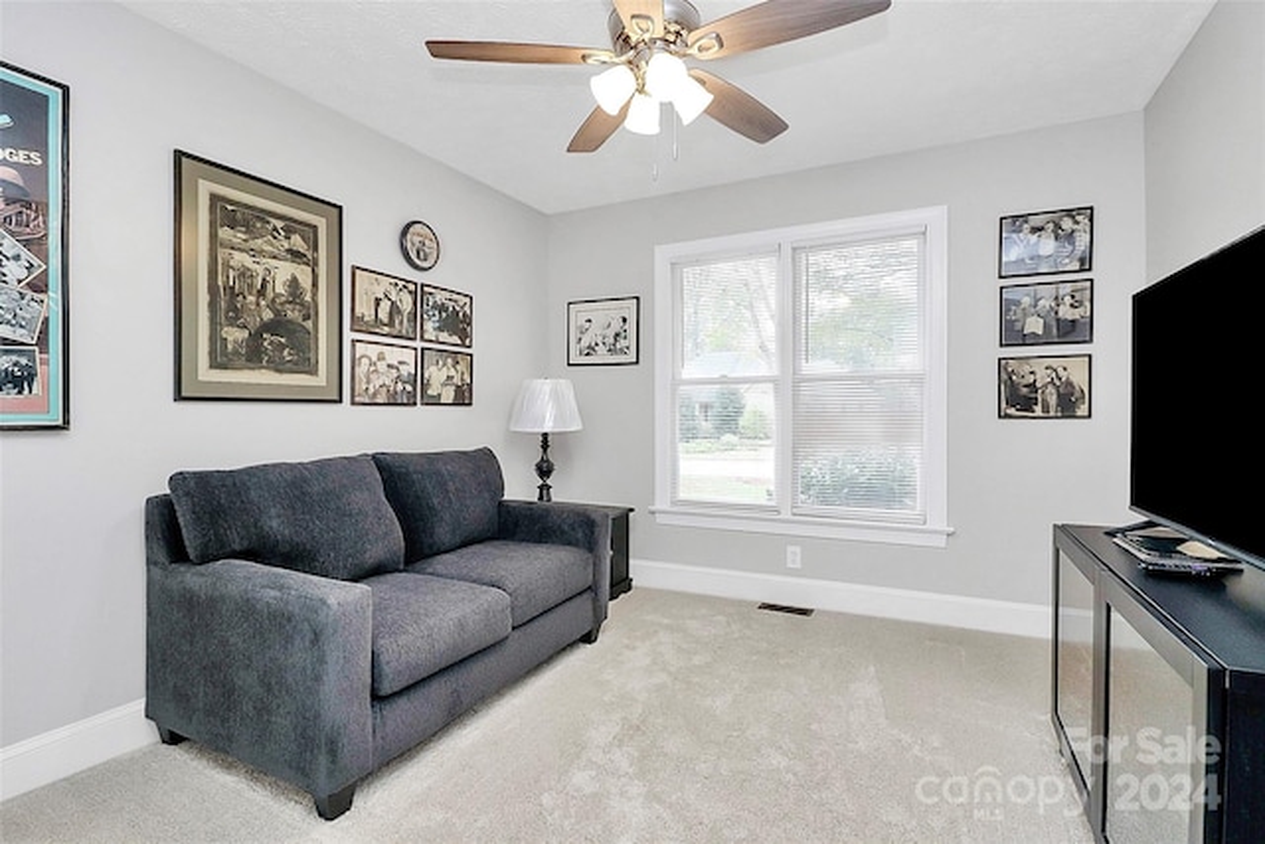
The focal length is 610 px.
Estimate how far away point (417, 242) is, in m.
3.316
